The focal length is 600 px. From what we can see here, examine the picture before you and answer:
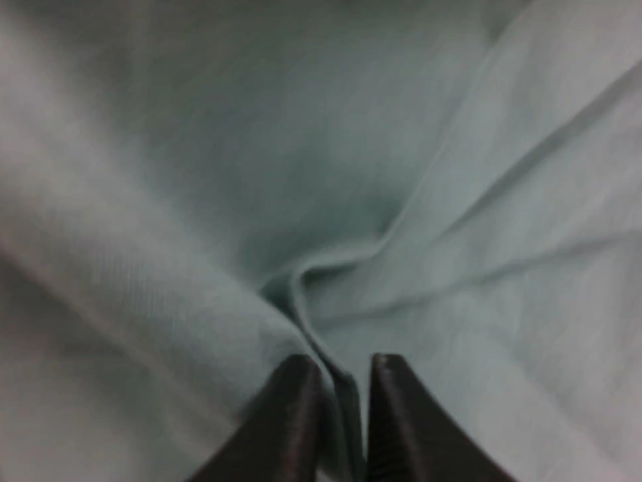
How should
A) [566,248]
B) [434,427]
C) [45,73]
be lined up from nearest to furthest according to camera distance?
[434,427] < [45,73] < [566,248]

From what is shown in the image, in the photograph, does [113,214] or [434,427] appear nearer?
[434,427]

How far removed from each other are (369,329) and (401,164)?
0.139 feet

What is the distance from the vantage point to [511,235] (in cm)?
15.7

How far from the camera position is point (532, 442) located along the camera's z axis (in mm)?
173

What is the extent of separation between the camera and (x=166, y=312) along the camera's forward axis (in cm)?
12.8

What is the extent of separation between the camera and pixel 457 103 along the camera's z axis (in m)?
0.148

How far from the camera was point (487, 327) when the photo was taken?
16.3 cm

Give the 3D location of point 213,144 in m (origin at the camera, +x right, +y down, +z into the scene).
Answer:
(-0.025, -0.022, 0.140)

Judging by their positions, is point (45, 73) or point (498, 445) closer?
point (45, 73)

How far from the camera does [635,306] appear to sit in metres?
0.174

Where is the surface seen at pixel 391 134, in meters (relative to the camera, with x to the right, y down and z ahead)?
(0.017, -0.026, 0.145)

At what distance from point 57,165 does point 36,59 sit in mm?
23

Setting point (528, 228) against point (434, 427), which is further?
point (528, 228)

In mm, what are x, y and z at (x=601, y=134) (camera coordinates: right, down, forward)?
(74, -28, 159)

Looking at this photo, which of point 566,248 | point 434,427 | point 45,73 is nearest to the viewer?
point 434,427

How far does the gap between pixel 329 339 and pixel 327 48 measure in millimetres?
69

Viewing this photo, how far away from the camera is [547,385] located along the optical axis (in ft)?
0.564

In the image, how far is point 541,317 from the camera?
0.549 ft

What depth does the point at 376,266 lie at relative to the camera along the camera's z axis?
0.496 feet

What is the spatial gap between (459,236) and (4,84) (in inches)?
4.25

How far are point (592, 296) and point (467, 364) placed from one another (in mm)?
42

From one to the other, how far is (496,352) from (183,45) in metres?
0.112
